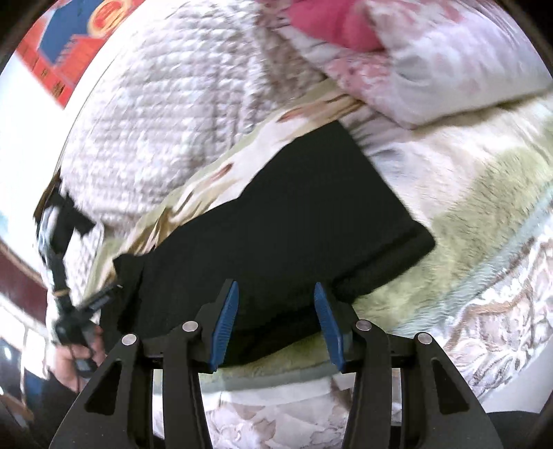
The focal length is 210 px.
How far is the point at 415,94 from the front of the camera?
0.426 ft

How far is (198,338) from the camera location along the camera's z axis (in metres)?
0.071

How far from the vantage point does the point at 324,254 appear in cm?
13.9

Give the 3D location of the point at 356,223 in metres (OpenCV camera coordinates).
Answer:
(0.055, -0.005, 0.137)

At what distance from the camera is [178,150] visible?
49.2 cm

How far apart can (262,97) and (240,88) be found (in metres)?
0.059

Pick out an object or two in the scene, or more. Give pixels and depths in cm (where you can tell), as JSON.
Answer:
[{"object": "fairly tidy dark rectangle", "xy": [293, 221], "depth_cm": 17.1}, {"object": "pink-and-floral pillow", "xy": [415, 62]}, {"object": "blanket", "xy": [467, 193]}]

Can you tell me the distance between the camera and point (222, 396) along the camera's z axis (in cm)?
15.1

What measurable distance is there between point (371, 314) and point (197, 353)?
0.098 metres

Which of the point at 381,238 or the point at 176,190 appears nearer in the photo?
the point at 381,238

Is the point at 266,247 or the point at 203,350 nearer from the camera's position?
the point at 203,350

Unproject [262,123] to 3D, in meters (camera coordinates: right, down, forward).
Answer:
(-0.027, -0.240, 0.427)

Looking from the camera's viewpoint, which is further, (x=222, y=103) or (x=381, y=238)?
(x=222, y=103)

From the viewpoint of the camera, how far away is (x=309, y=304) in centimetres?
12.9

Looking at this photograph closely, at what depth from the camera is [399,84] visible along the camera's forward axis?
14.2 centimetres

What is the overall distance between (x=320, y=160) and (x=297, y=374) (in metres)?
0.188

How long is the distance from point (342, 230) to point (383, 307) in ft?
0.192

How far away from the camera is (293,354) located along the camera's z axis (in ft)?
0.459
